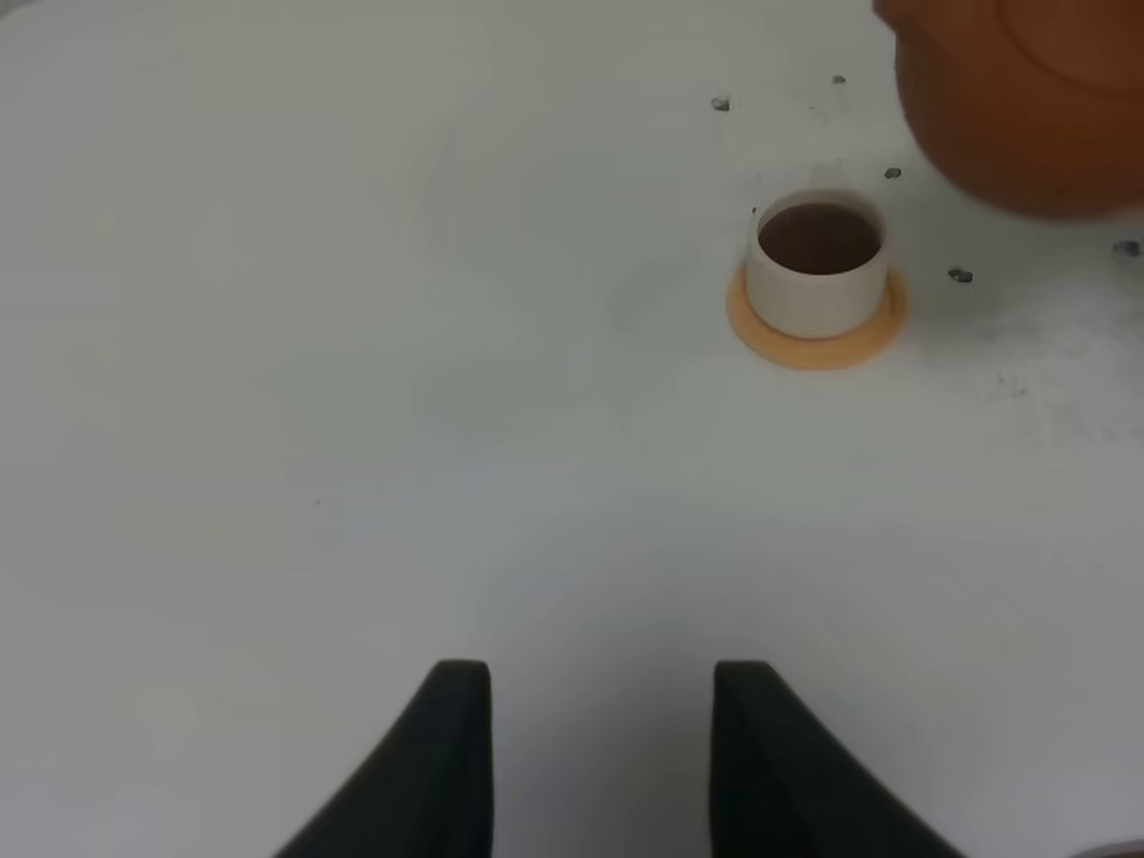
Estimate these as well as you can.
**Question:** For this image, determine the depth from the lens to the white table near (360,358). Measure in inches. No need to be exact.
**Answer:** About 18 in.

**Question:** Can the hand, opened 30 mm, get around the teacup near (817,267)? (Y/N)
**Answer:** N.

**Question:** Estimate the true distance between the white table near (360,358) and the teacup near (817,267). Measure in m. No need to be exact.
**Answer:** About 0.19 m.

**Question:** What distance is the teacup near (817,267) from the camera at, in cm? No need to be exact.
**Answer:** About 44 cm.

